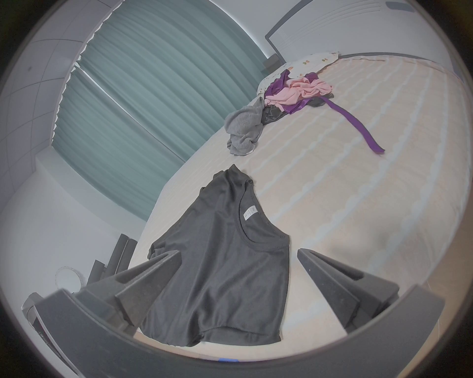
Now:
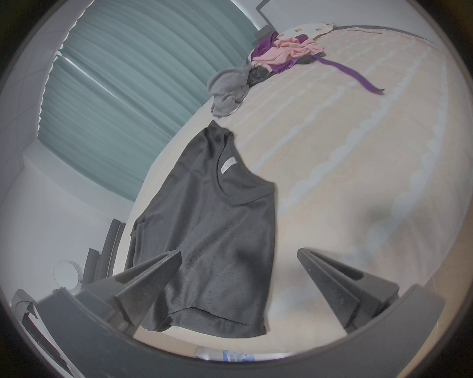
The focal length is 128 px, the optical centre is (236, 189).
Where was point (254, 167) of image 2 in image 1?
[272, 218]
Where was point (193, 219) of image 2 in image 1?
[220, 255]
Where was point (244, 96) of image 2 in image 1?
[258, 136]
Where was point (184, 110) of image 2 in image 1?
[196, 134]
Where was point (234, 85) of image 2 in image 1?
[250, 125]
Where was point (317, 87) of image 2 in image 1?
[326, 141]
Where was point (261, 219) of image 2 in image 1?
[279, 263]
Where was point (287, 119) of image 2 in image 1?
[299, 175]
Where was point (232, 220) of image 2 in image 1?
[256, 261]
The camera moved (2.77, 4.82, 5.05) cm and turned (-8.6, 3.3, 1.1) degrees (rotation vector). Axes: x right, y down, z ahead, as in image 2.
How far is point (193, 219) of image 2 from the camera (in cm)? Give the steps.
Match in image 1: (220, 255)
Lens distortion: too large to triangulate
Depth by eye ≈ 20.4 cm
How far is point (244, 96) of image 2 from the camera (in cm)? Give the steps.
Match in image 1: (258, 136)
Lens distortion: too large to triangulate
Depth by eye ≈ 38.0 cm
